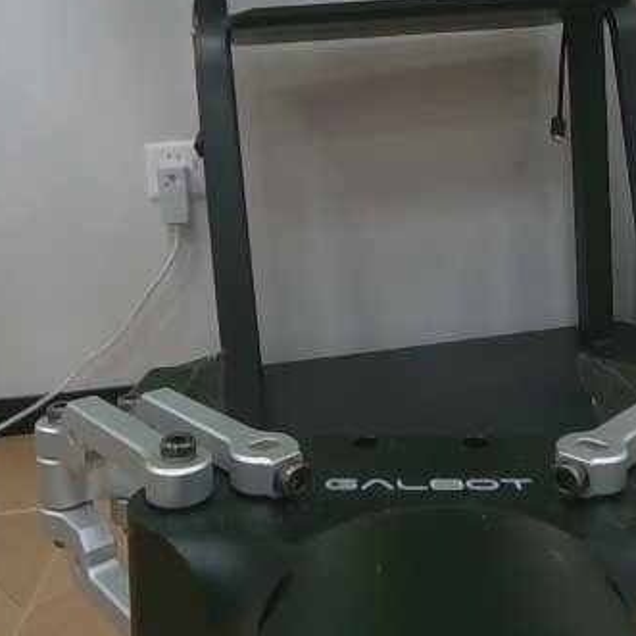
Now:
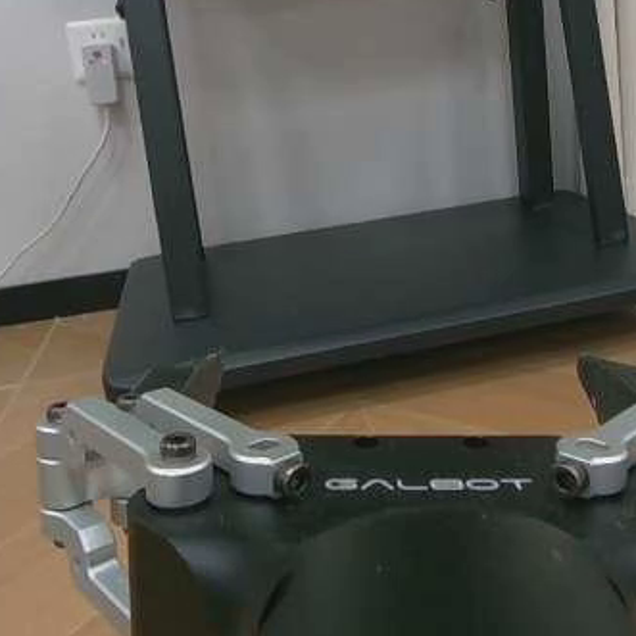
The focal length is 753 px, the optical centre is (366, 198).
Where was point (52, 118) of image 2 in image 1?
[125, 232]
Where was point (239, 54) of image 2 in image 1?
[306, 178]
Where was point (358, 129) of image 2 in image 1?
[418, 253]
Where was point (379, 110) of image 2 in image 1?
[440, 235]
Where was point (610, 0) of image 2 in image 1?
out of view
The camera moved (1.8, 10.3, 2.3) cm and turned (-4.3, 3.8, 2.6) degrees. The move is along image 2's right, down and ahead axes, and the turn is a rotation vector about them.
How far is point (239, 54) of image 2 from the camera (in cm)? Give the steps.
Same point in image 1: (306, 178)
Lens distortion: small
With the camera's turn undone = (306, 178) rotated by (4.3, -3.8, -2.6) degrees = (253, 125)
Disparity in y = 125 - 54 = 71 px
Pixels from centre = 125 - 198 = -73 px
Depth = (focal length × move down - pixels from centre × move ahead) / disparity = (753 × 10.3 - (-73) × 2.3) / 71 = (7755.9 - (-167.9)) / 71 = 7923.8 / 71 = 111.6 cm
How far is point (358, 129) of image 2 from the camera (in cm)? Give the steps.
Same point in image 1: (418, 253)
Lens distortion: small
With the camera's turn undone = (418, 253) rotated by (4.3, -3.8, -2.6) degrees = (369, 195)
Disparity in y = 195 - 129 = 66 px
Pixels from centre = 195 - 198 = -3 px
Depth = (focal length × move down - pixels from centre × move ahead) / disparity = (753 × 10.3 - (-3) × 2.3) / 66 = (7755.9 - (-6.9)) / 66 = 7762.8 / 66 = 117.6 cm
